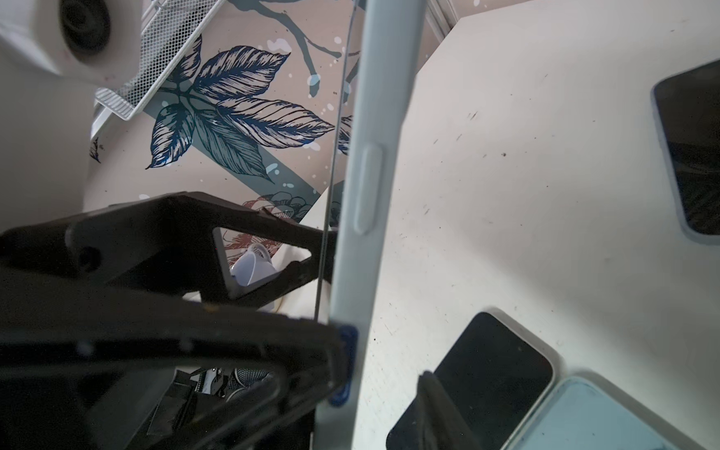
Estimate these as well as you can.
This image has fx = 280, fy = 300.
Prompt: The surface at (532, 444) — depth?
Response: Roughly 18.4 cm.

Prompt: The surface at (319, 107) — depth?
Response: Roughly 60.5 cm.

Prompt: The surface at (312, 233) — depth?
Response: Roughly 13.6 cm.

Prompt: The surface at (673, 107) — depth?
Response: Roughly 21.9 cm.

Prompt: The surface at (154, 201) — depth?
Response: Roughly 11.9 cm.

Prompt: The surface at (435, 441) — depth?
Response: Roughly 6.7 cm.

